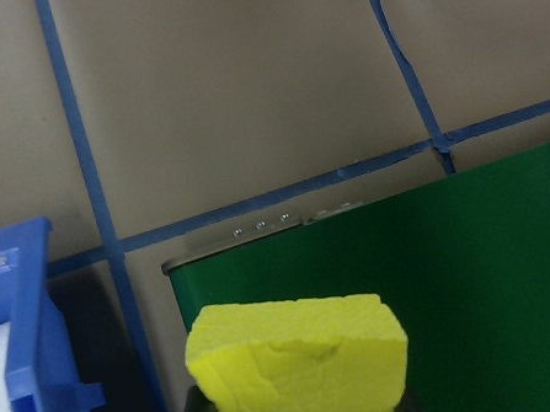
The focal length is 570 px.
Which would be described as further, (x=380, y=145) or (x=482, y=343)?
(x=380, y=145)

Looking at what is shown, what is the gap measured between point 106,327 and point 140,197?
0.089 metres

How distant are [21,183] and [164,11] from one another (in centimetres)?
16.5

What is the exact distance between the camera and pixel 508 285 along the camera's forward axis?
0.319 metres

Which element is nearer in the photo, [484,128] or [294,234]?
[294,234]

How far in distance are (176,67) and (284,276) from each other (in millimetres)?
191

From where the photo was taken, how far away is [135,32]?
42.1 centimetres

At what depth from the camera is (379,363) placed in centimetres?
14.0

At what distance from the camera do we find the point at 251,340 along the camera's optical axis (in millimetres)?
143

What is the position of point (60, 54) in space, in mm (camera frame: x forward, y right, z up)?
(411, -156, 110)

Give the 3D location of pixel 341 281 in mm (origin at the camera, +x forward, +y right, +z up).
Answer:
(312, 36, -41)

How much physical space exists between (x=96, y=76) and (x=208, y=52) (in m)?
0.083

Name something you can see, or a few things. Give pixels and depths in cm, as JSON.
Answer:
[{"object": "yellow block", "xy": [293, 392], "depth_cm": 14.1}]

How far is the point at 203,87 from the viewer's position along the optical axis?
1.352 feet

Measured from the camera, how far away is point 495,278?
32.0cm

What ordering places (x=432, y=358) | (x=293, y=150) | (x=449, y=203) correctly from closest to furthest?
(x=432, y=358) < (x=449, y=203) < (x=293, y=150)

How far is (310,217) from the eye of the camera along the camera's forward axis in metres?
0.392

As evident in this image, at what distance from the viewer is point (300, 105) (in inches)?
16.33
